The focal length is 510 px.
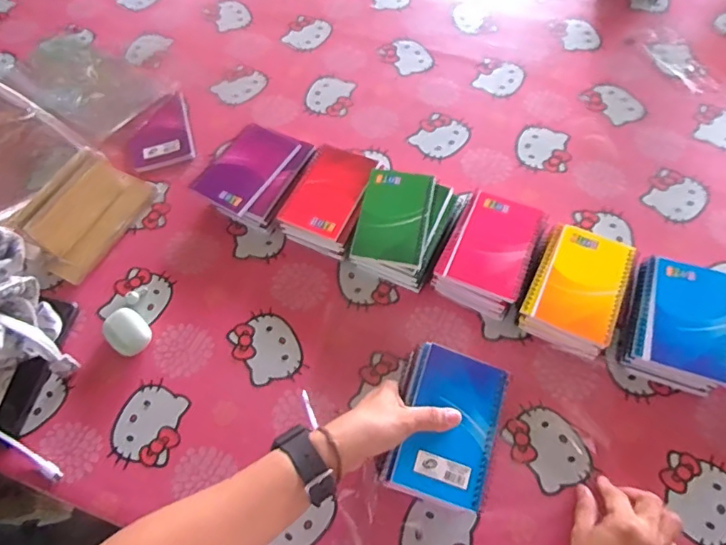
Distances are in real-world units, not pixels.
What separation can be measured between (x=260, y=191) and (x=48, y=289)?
0.919ft

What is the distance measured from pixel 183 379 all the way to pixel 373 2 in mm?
697

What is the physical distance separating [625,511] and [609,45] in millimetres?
701

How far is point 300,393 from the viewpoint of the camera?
55.8 cm

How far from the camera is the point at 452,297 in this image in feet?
1.946

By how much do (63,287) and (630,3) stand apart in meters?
0.963

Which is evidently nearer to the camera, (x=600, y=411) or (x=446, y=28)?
(x=600, y=411)

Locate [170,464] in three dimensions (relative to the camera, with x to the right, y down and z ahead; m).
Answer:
(-0.199, 0.198, 0.528)

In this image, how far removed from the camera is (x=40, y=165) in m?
0.713

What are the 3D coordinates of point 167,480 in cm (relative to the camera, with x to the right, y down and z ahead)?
(-20.0, 21.2, 52.1)

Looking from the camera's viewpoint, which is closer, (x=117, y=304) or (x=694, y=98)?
(x=117, y=304)

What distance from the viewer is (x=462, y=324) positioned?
59.2 cm

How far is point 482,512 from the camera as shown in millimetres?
500

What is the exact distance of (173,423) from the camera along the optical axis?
547 mm

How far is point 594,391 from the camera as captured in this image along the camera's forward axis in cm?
55.1

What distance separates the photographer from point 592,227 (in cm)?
64.9

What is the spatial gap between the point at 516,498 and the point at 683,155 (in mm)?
517

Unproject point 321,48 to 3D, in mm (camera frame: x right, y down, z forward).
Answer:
(-66, -361, 824)

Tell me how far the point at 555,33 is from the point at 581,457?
658 millimetres

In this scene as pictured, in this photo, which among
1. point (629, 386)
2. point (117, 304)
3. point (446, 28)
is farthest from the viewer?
point (446, 28)

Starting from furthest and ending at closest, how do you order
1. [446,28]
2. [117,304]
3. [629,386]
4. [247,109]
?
[446,28] > [247,109] > [117,304] > [629,386]

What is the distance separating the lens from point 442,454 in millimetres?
464

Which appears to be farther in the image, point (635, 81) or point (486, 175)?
point (635, 81)
